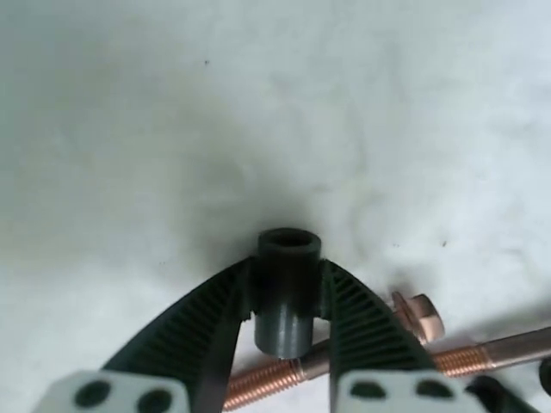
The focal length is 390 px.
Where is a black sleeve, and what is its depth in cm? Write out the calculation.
Pixel: (287, 298)
Edge pixels: (283, 358), (289, 228)
Size in pixels = sqrt((289 - 283)**2 + (358 - 228)**2) = 130 px
Physical size ~ 4.3 cm
Distance = focal length * physical size / size in pixels = 390 * 4.3 / 130 = 12.9 cm
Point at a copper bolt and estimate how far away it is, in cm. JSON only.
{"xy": [263, 383], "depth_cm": 14.9}
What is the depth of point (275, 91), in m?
0.122
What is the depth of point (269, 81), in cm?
12.2
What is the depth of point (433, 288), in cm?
15.6
